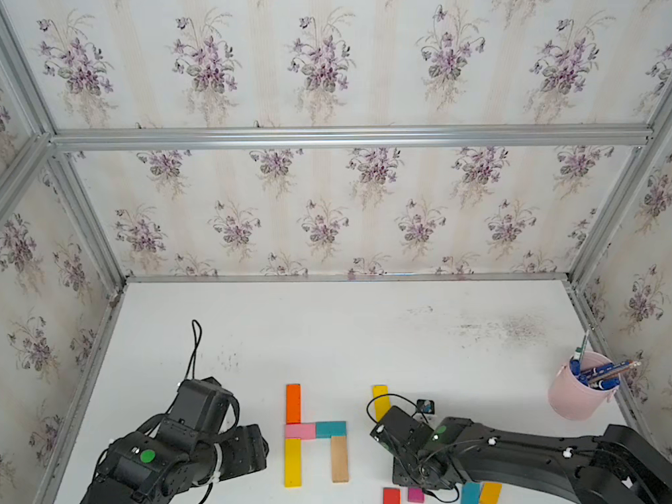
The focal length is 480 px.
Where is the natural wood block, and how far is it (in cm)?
(340, 450), 92.5 cm
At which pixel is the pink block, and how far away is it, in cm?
(292, 429), 96.1 cm
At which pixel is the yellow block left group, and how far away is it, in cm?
(293, 448), 93.3 cm
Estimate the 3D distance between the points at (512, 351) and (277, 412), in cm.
54.4
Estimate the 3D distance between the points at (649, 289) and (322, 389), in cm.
72.6
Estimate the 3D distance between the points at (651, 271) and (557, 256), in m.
0.247
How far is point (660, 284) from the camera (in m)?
0.994
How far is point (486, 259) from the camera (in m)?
1.248
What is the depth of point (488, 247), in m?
1.216
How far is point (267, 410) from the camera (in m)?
0.990
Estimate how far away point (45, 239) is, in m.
0.946
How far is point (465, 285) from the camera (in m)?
1.255
